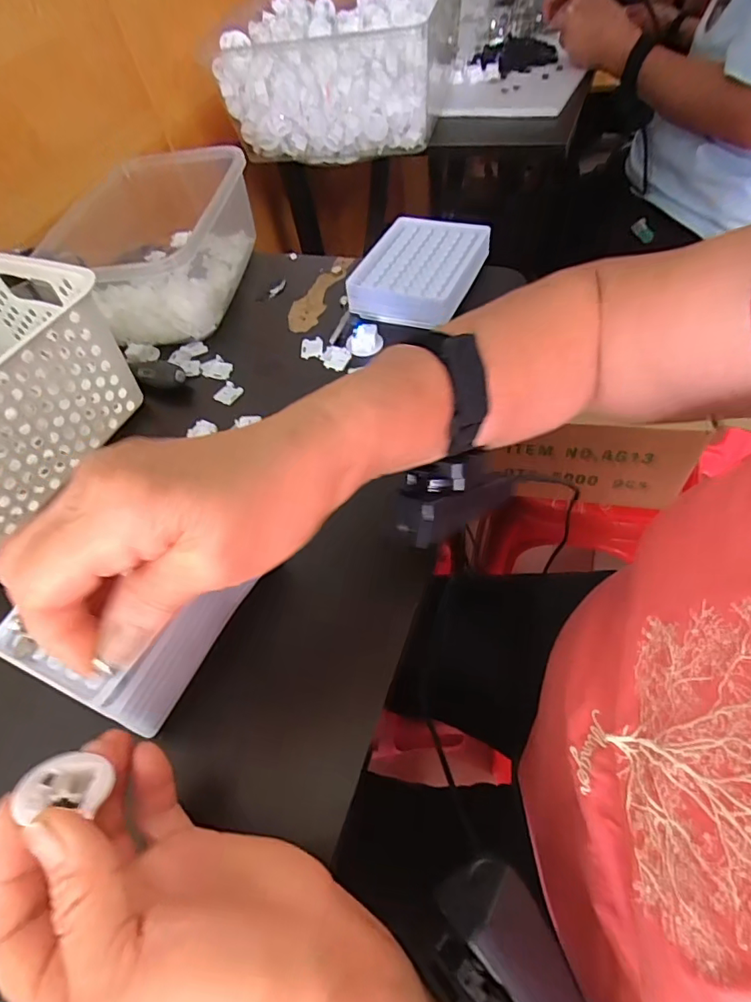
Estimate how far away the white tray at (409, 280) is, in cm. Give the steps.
Endpoints: (351, 273), (479, 273)
Real span ≈ 12.4 cm
Span in pixels = 479 - 351 = 128 px
Focal length ≈ 510 px
Distance from the camera = focal length * real span / span in pixels = 510 * 12.4 / 128 = 49.4 cm
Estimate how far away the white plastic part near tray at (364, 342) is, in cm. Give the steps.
Endpoints: (346, 342), (383, 342)
Real span ≈ 3.3 cm
Span in pixels = 383 - 346 = 37 px
Distance from the camera = focal length * real span / span in pixels = 510 * 3.3 / 37 = 45.5 cm
